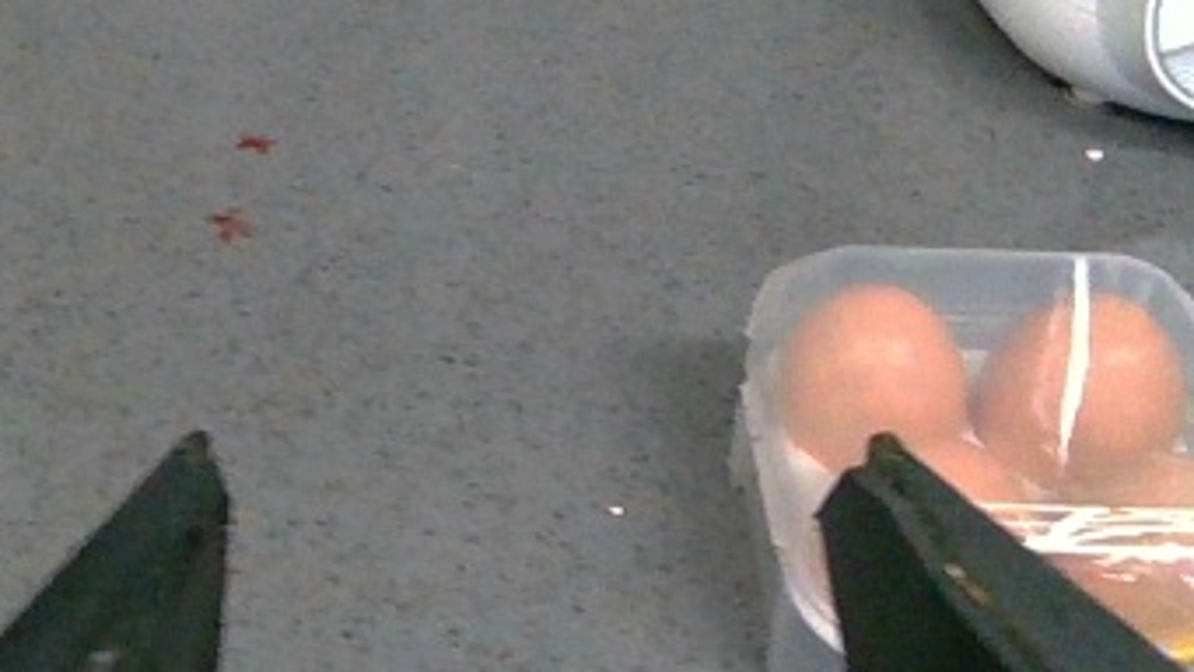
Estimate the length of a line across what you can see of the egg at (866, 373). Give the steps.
Physical size ≈ 4.0 cm
Edges: (779, 399), (957, 347)
Size in pixels = √((957 − 779)² + (399 − 347)²) = 185 px
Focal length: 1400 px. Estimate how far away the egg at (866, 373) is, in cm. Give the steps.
Depth = focal length × physical size / size in pixels = 1400 × 4.0 / 185 = 30.3 cm
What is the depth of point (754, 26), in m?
0.556
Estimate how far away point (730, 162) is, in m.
0.467
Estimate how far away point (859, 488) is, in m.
0.094
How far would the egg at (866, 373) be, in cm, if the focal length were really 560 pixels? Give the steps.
Depth = focal length × physical size / size in pixels = 560 × 4.0 / 185 = 12.1 cm
